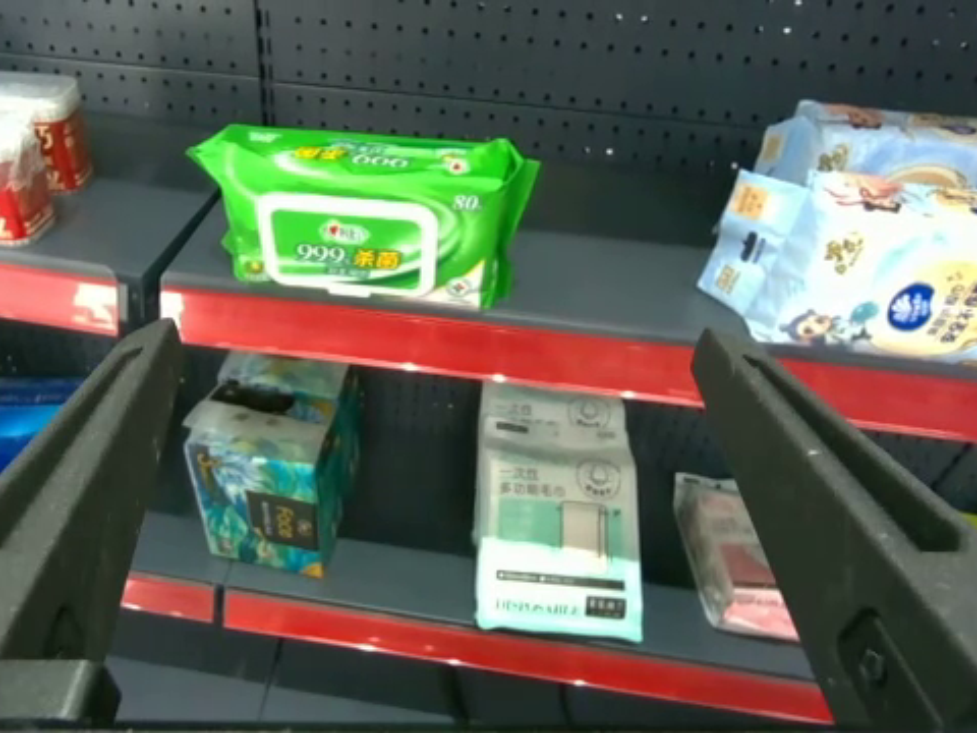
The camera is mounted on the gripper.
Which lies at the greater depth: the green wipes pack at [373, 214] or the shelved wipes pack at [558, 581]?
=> The shelved wipes pack.
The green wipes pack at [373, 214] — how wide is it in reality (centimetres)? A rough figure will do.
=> ~10 centimetres.
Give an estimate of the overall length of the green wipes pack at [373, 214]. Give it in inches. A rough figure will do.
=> ~7 inches.
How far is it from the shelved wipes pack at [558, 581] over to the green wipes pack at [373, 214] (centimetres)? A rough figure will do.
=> ~46 centimetres.
